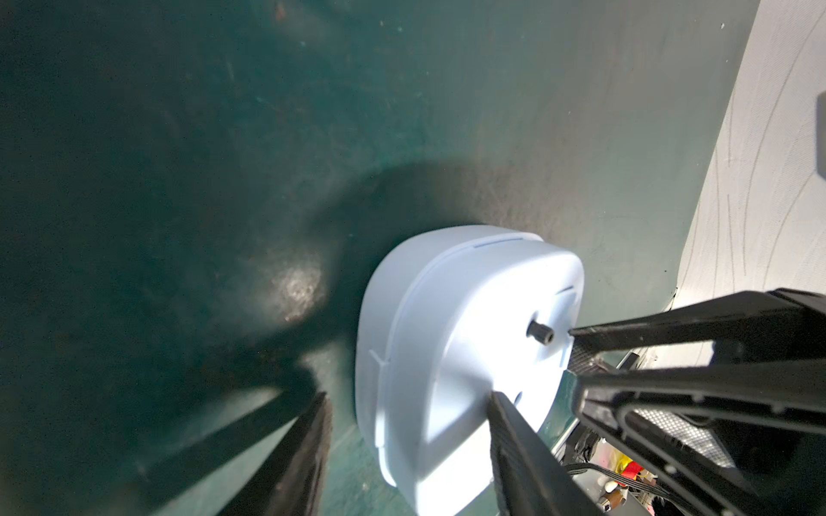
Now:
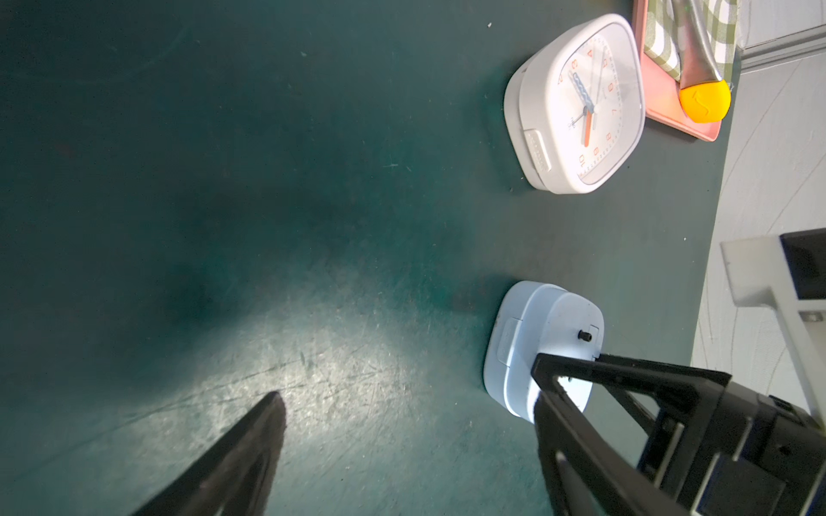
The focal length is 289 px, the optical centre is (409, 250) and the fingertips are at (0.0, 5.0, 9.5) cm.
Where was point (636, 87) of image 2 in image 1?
out of view
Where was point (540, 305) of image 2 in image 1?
[424, 322]
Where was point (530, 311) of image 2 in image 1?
[401, 340]
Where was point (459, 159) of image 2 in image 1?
out of view
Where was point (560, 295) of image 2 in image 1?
[484, 278]
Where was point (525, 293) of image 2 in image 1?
[400, 283]
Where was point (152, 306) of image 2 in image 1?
out of view
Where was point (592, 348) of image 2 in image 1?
[560, 345]
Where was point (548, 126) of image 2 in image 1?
out of view
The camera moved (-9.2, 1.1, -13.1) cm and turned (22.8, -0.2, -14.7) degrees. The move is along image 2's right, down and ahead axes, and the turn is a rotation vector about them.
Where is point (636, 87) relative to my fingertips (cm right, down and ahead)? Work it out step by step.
Match in image 1: out of view, so can't triangulate
Estimated depth ≈ 19.3 cm
Right of the camera ≈ 15.2 cm
Down from the camera ≈ -10.2 cm
Offset = (right, down, depth) − fingertips = (15.2, -10.2, 19.3) − (0.0, 5.0, 9.5) = (15.2, -15.2, 9.8) cm
Between the fingers? no
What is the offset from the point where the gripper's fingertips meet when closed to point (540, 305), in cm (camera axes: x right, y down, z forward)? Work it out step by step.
Match in image 1: (424, 322)
Lens distortion: small
Without the rotation = (424, 322) rotated by (-22.8, 0.2, 14.7) degrees = (389, 467)
Disparity in y = 467 − 305 = 162 px
Pixels from centre = 467 − 250 = 217 px
Depth = (focal length × move down − pixels from centre × move ahead) ÷ disparity = (289 × 1.1 − 217 × (-13.1)) ÷ 162 = (317.9 − (-2842.7)) ÷ 162 = 3160.6 ÷ 162 = 19.5 cm
Right of the camera ≈ 8.9 cm
Down from the camera ≈ 3.5 cm
Offset = (right, down, depth) − fingertips = (8.9, 3.5, 19.5) − (0.0, 5.0, 9.5) = (8.9, -1.5, 10.0) cm
Between the fingers? no
